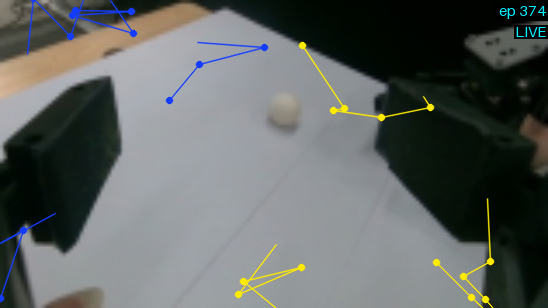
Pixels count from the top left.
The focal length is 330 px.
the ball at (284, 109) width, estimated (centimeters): 3.7
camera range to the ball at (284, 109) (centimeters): 39.5
